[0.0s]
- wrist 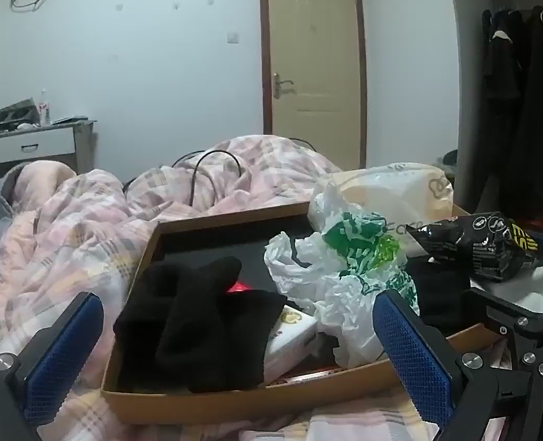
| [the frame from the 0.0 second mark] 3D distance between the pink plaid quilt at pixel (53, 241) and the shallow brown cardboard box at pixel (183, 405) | 12.3 in |
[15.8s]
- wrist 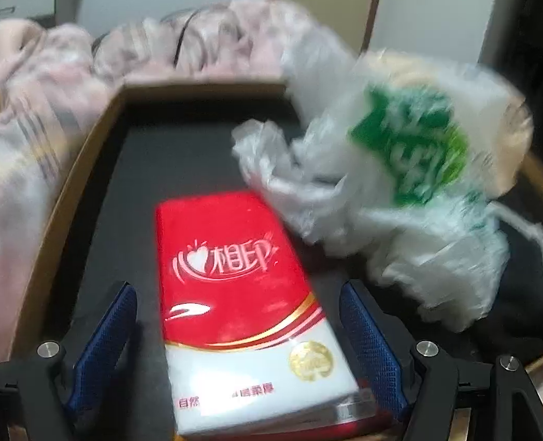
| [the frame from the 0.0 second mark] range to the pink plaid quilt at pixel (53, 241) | 13.4 in |
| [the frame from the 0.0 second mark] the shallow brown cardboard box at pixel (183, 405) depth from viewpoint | 5.6 in |
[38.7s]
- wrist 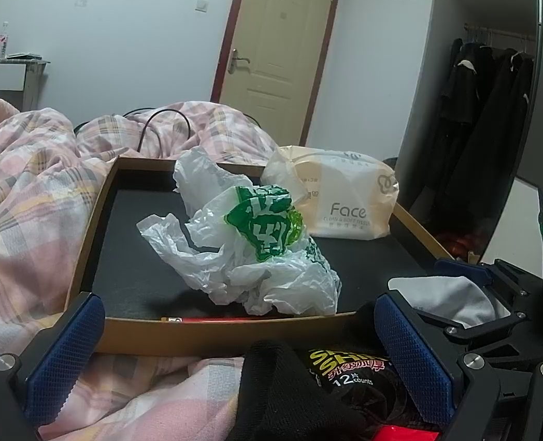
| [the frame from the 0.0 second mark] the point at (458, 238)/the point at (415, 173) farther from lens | the point at (415, 173) |
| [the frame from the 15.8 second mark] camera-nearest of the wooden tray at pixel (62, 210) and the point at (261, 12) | the wooden tray at pixel (62, 210) |
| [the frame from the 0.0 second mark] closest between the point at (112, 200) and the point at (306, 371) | the point at (306, 371) |
